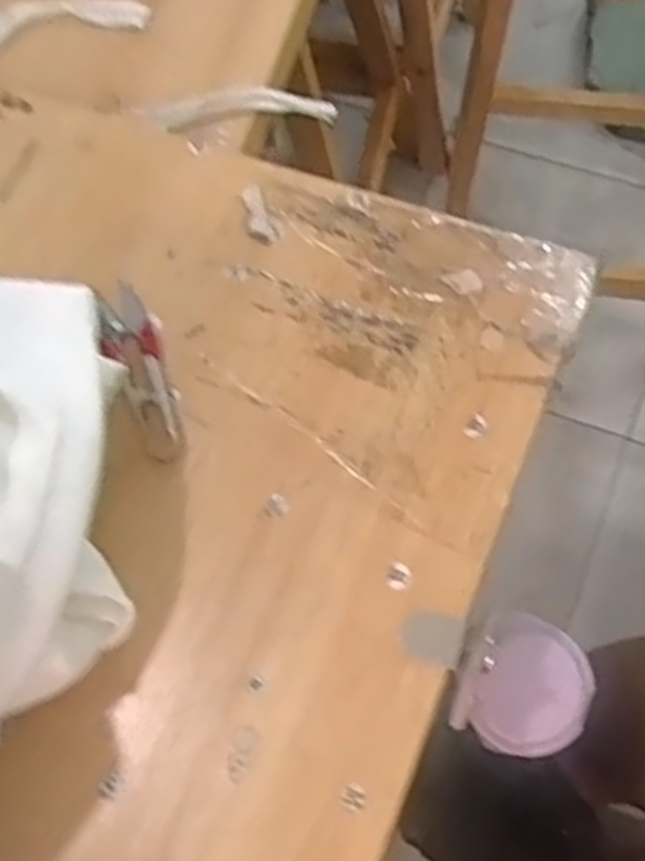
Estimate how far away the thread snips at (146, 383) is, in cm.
47.0
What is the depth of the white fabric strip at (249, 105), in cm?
59.0
